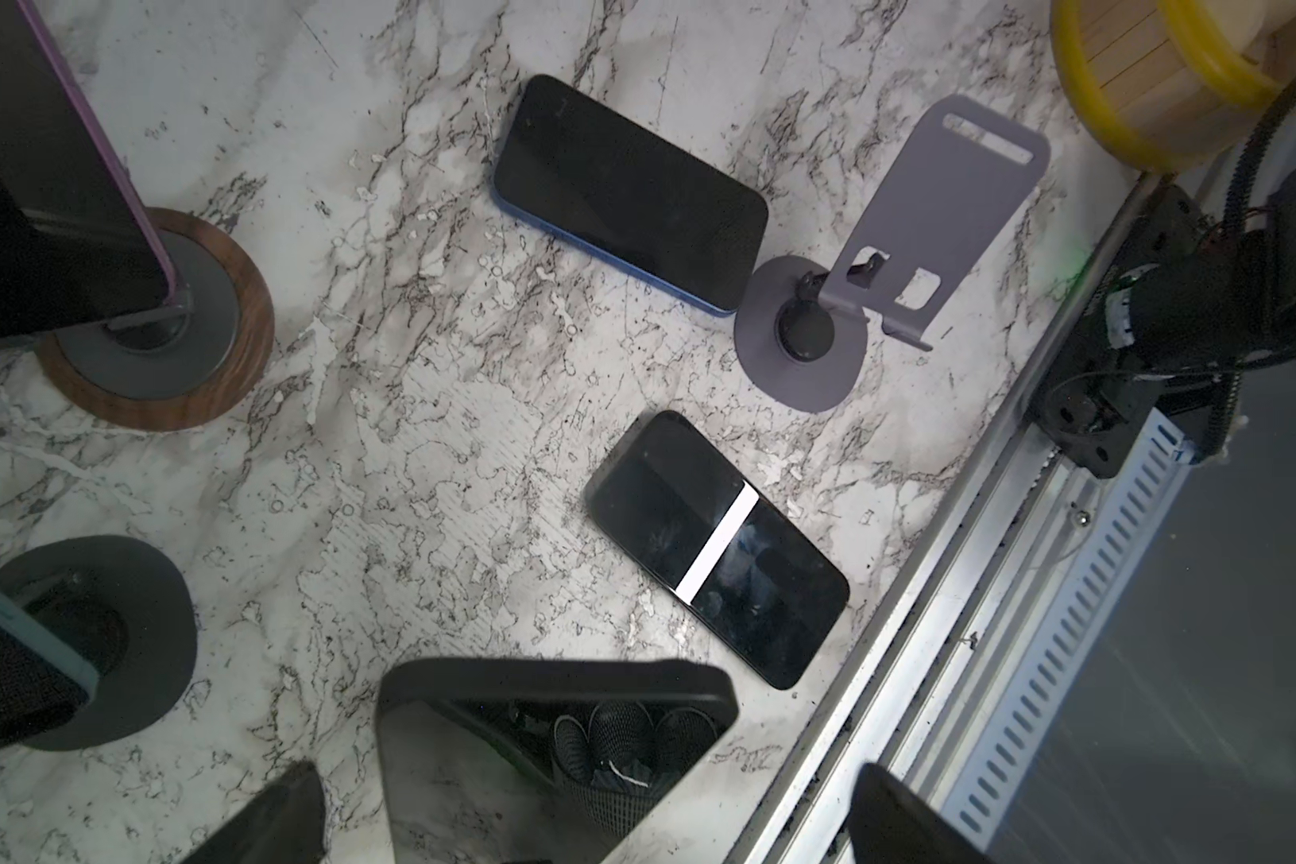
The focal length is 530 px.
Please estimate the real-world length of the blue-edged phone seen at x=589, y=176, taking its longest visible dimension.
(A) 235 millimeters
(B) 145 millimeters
B
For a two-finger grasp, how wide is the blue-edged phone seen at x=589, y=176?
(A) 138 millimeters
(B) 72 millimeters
B
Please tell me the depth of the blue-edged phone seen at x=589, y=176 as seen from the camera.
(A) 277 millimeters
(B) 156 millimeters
A
